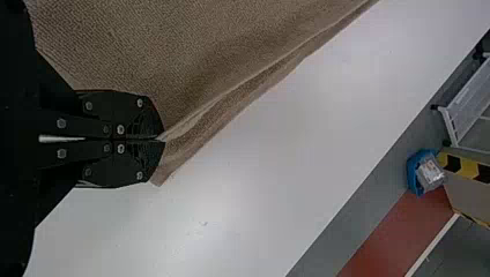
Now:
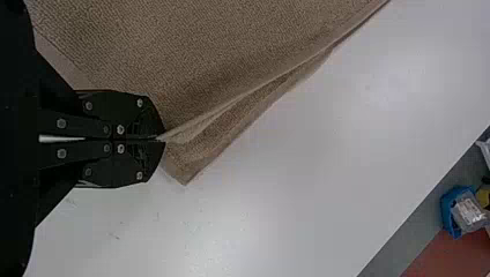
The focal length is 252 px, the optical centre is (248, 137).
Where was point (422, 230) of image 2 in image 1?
[390, 191]
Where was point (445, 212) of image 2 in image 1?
[410, 174]
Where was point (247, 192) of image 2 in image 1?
[227, 139]
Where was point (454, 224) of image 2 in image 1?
[418, 184]
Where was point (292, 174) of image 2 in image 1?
[270, 121]
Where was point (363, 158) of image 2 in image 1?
[336, 106]
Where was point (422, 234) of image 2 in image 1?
[390, 195]
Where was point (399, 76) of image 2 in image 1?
[369, 25]
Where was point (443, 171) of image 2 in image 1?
[408, 119]
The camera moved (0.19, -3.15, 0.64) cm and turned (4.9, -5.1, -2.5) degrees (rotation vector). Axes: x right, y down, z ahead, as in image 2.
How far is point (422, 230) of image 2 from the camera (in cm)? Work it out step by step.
In image 1: (390, 191)
Lens distortion: small
Without the rotation = (390, 191) rotated by (-4.9, 5.1, 2.5) degrees = (422, 225)
Parallax in y = 225 - 230 = -5 px, too small to triangulate
Depth ≈ 164.5 cm
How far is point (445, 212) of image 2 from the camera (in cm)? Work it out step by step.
In image 1: (410, 174)
Lens distortion: small
Without the rotation = (410, 174) rotated by (-4.9, 5.1, 2.5) degrees = (445, 208)
Parallax in y = 208 - 212 = -4 px, too small to triangulate
Depth ≈ 162.9 cm
